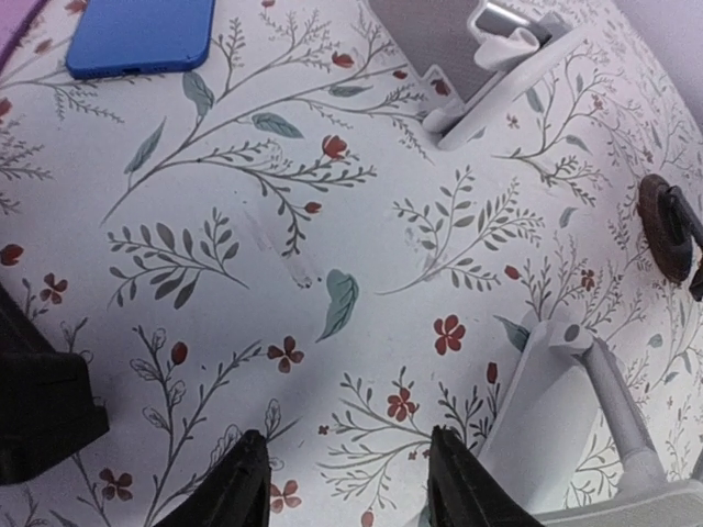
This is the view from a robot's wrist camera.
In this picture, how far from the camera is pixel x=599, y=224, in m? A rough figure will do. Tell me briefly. Pixel x=599, y=224 appears at a camera distance of 0.20 m.
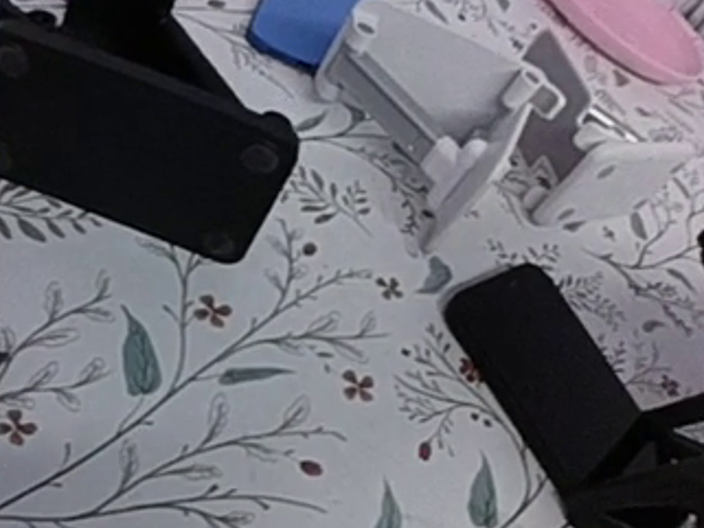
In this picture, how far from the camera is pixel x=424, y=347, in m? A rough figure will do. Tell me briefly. Pixel x=424, y=347 appears at a camera distance of 0.31 m.
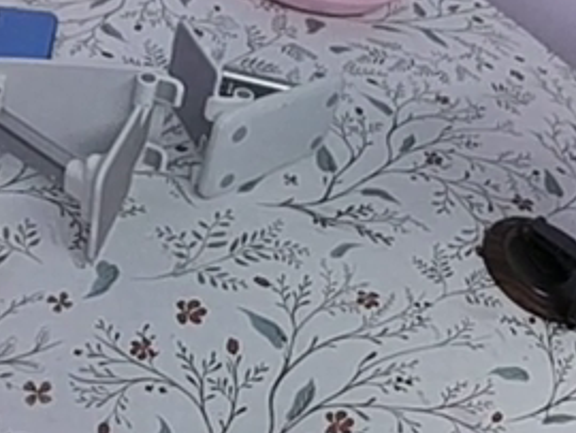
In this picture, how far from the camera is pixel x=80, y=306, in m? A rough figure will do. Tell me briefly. Pixel x=80, y=306 appears at a camera distance of 0.36 m.
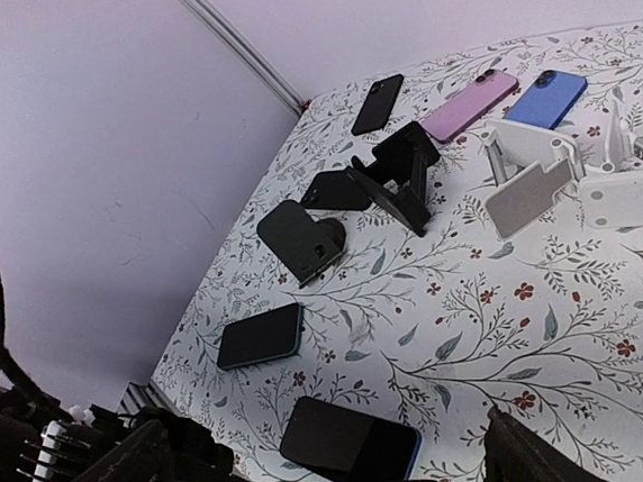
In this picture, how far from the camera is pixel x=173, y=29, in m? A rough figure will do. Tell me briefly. Pixel x=173, y=29 appears at a camera distance of 0.69 m.
